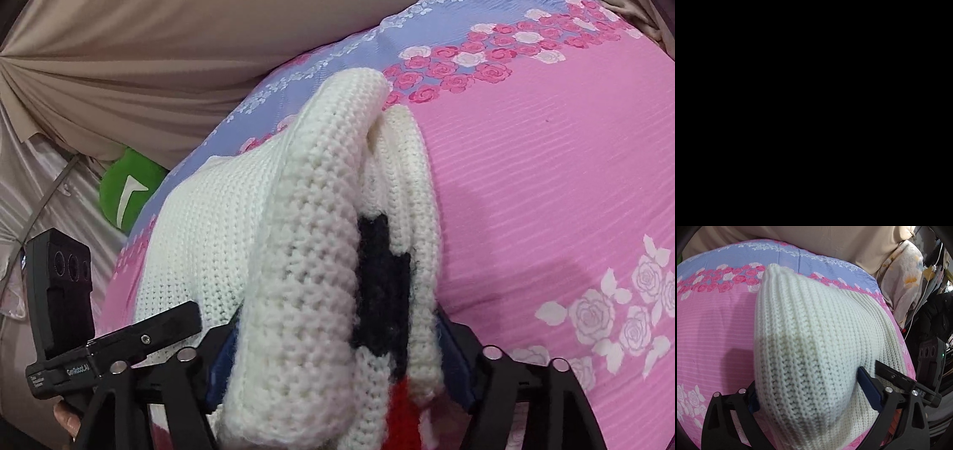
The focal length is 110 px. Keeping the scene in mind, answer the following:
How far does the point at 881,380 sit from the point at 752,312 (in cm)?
21.6

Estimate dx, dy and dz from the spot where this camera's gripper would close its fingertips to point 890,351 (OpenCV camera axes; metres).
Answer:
(0.118, -0.014, 0.002)

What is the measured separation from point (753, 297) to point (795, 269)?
16.6cm

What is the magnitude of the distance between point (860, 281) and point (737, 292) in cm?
49.8

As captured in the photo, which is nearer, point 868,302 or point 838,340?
point 838,340

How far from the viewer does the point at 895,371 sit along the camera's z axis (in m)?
0.102

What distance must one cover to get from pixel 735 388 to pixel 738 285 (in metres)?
0.187

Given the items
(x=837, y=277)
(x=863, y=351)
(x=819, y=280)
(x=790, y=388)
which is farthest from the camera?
(x=837, y=277)

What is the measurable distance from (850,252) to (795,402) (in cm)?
64.8

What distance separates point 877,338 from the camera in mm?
129

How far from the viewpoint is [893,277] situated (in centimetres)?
43.4

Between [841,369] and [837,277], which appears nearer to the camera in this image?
[841,369]

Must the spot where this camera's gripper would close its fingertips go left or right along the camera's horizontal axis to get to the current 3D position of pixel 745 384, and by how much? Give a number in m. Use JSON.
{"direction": "left", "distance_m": 0.082}

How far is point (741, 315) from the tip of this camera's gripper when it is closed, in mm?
132

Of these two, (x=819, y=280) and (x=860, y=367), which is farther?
(x=819, y=280)

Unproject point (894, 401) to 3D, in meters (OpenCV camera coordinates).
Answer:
(0.057, 0.045, 0.049)

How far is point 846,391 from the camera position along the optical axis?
0.272 ft

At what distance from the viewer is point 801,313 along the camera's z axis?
0.080m

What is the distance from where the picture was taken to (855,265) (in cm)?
46.0

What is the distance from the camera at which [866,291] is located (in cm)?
41.5

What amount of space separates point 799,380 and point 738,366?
0.092m

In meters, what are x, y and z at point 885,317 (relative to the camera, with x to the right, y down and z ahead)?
(0.122, -0.035, 0.150)

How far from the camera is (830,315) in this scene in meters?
0.093

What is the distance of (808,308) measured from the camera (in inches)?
3.32

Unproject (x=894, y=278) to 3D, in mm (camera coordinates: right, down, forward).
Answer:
(487, -364, 429)

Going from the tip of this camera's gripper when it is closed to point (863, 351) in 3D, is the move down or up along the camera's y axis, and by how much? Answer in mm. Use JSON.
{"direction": "up", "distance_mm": 20}

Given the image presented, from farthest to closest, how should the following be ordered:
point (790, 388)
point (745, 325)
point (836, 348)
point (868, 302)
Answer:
point (868, 302), point (745, 325), point (836, 348), point (790, 388)
